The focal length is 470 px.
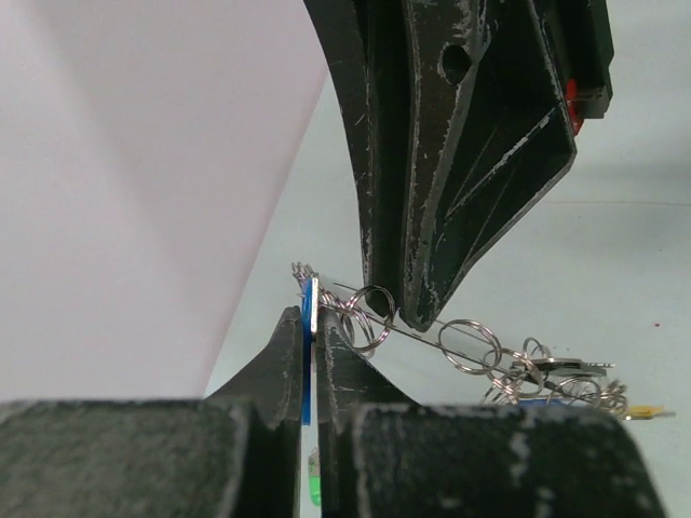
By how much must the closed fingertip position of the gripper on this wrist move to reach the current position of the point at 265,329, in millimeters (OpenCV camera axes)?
(-110, 86, 538)

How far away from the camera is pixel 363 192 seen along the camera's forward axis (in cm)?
15.1

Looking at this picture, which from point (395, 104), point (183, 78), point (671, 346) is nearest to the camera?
point (395, 104)

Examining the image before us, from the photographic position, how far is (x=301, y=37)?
2.487ft

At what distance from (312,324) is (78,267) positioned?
59.4cm

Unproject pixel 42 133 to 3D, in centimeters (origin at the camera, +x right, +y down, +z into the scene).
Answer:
(-37.9, -15.7, 55.6)

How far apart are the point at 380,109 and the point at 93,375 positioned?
0.651m

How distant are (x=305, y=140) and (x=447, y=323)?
1.459ft

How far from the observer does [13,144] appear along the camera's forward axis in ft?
1.769

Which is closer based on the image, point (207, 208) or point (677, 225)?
point (677, 225)

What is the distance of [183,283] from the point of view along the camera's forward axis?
697mm

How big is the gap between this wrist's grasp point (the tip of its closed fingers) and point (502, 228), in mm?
74

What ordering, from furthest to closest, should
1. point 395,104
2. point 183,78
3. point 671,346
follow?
point 183,78
point 671,346
point 395,104

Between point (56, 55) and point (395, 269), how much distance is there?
60.5 centimetres

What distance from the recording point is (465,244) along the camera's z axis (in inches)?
6.09

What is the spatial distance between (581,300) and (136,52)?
609mm

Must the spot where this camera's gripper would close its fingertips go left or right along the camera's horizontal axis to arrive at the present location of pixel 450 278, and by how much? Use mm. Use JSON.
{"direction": "right", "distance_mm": 44}

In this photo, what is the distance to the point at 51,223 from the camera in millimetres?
576

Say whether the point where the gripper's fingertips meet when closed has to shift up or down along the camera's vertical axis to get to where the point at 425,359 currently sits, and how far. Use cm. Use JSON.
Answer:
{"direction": "down", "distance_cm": 8.0}

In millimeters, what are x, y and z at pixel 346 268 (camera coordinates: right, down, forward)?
(0, 12, 593)

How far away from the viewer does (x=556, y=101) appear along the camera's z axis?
5.59 inches

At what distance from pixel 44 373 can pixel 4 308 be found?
103mm

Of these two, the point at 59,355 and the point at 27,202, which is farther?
the point at 59,355

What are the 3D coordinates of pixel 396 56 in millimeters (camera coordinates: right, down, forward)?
(15, -59, 137)

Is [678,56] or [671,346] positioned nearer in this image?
[671,346]

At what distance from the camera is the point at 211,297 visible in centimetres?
72.9

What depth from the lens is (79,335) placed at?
2.018ft
